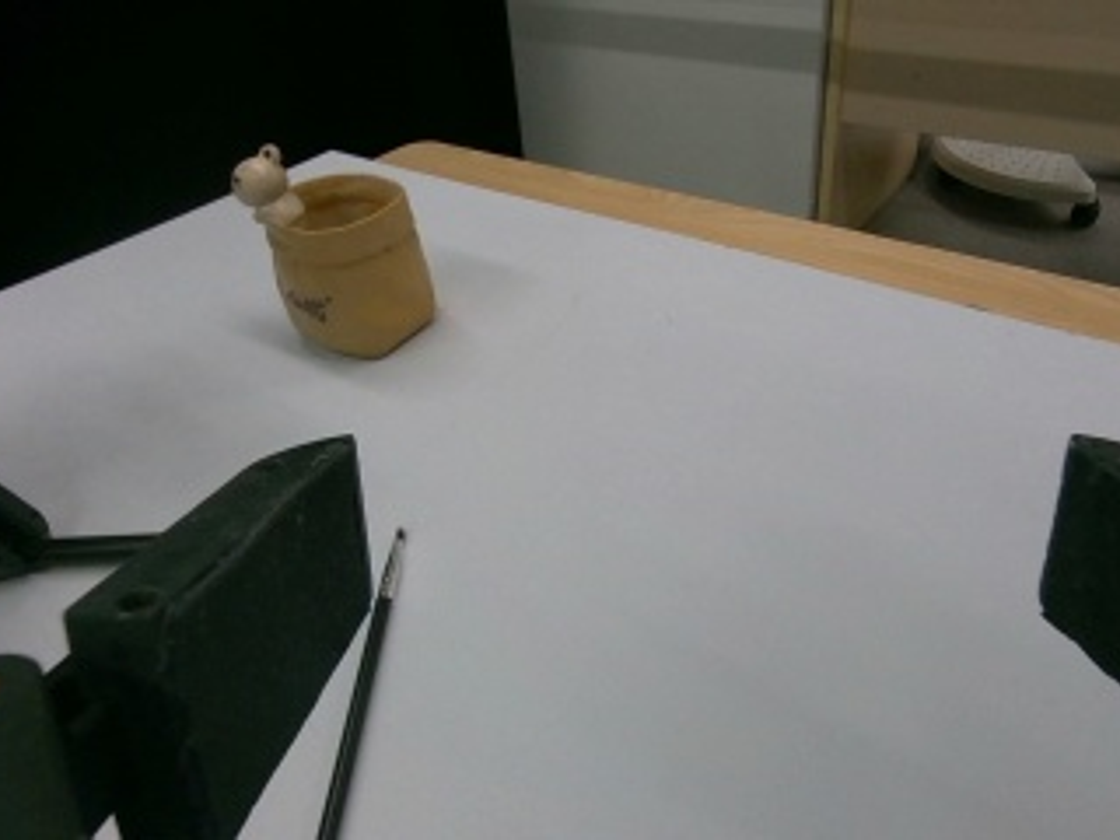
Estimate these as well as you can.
1. In this image, is the tan cup seen at [344, 253] narrower than 20 cm?
A: Yes B: No
A: Yes
2. What's the depth of the tan cup seen at [344, 253] in this frame?
A: 38 cm B: 78 cm
A: 38 cm
